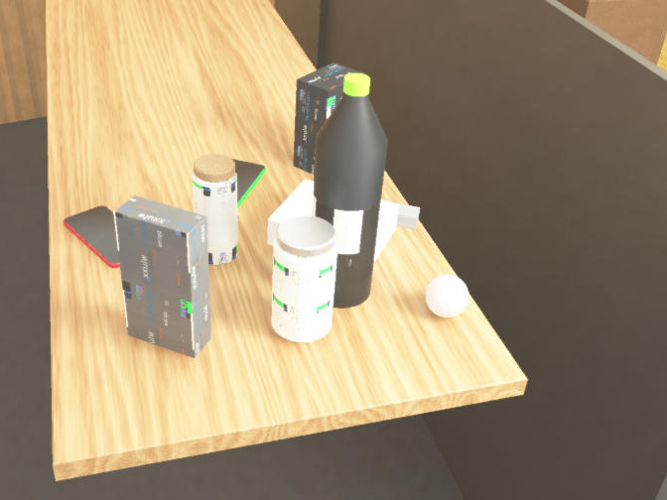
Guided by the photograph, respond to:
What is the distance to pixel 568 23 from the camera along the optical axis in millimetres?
1304

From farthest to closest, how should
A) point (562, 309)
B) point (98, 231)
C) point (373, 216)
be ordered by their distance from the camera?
point (562, 309) > point (98, 231) > point (373, 216)

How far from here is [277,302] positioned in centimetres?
97.8

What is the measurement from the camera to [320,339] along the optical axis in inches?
39.77

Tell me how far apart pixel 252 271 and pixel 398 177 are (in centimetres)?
108.2

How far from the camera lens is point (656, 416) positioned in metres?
1.20

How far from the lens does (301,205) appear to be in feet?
3.88

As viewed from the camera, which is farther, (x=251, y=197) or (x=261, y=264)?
(x=251, y=197)

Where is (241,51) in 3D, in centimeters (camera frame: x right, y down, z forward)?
(-20.7, -44.9, 178.3)

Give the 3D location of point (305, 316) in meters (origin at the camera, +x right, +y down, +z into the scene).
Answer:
(-0.035, 0.082, 0.972)

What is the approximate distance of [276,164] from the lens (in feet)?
4.50

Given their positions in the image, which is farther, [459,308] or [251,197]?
[251,197]

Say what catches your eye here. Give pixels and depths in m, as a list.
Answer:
- jar (217, 204): 1.059 m
- ball (447, 296): 1.026 m
- box (165, 274): 0.908 m
- block (407, 216): 1.222 m

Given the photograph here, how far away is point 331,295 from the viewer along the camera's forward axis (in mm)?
979

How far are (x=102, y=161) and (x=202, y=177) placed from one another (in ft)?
1.25

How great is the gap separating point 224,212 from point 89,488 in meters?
1.14

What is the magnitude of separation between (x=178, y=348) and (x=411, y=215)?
0.44 metres

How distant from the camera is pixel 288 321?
0.98m
